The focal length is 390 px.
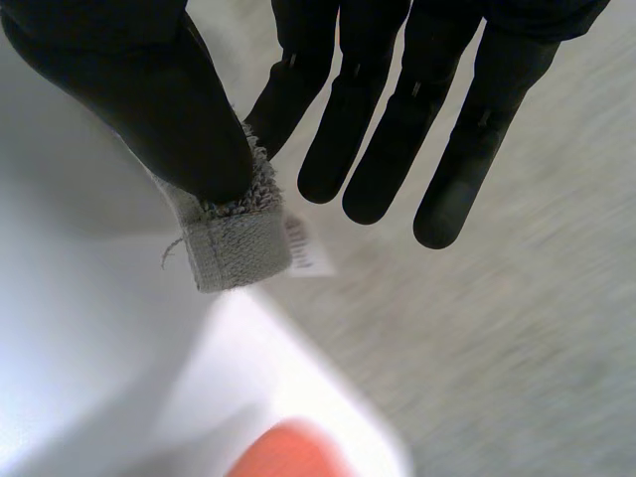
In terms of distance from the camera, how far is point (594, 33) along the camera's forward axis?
1.410ft

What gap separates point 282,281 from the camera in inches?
23.01

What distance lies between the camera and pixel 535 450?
0.537 m

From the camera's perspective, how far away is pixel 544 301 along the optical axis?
0.502m

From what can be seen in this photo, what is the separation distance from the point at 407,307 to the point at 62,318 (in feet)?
1.347

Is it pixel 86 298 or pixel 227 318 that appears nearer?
pixel 86 298

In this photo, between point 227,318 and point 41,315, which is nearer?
point 41,315

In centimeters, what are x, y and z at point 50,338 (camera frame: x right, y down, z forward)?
(-19.9, 7.8, 29.2)

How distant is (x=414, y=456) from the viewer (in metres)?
0.577

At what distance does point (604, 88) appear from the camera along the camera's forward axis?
43.6 centimetres

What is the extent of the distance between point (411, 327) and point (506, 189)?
0.731 ft

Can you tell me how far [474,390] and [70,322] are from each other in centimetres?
50.1

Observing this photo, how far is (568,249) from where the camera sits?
48.0 cm

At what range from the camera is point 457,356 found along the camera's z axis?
541 mm

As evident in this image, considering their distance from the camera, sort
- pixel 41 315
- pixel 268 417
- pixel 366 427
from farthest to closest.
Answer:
1. pixel 366 427
2. pixel 268 417
3. pixel 41 315

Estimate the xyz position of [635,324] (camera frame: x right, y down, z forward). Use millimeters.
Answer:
(393, 109, 475)

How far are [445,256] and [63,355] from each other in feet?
1.434
